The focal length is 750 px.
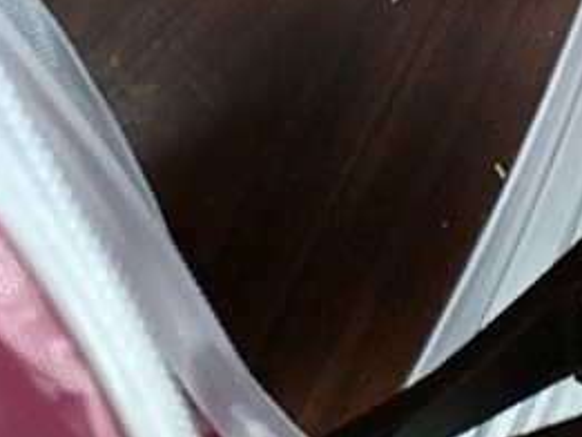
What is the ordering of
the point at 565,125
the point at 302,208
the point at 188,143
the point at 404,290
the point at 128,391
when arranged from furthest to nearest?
the point at 565,125 → the point at 404,290 → the point at 302,208 → the point at 188,143 → the point at 128,391

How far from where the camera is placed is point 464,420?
0.420 ft

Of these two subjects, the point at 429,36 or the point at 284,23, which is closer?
the point at 284,23

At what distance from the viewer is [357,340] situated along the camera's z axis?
192 mm

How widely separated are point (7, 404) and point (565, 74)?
226 mm

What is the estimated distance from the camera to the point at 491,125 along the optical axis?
0.229m

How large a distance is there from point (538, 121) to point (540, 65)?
2.0 cm

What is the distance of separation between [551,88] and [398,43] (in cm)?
8.5

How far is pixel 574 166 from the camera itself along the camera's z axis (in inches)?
10.41

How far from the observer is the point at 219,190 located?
16.2 centimetres

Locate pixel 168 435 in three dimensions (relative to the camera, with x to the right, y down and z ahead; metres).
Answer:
(-0.011, 0.020, 0.067)

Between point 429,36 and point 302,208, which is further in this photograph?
point 429,36

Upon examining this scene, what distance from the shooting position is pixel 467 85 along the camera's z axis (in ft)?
0.724

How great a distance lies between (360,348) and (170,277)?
69 mm

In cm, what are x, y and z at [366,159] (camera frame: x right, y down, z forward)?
(2.0, -1.5, 19.3)

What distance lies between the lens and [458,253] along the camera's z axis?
0.721ft

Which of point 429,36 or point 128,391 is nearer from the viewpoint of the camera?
point 128,391

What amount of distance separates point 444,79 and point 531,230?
6.7 cm

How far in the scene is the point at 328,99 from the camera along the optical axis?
183 millimetres

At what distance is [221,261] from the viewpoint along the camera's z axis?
164mm

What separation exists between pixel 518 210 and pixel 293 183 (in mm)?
99

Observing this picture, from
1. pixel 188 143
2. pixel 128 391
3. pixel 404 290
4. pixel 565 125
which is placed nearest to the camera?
pixel 128 391

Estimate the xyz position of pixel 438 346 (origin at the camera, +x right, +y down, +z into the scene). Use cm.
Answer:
(4.3, 3.7, 21.6)
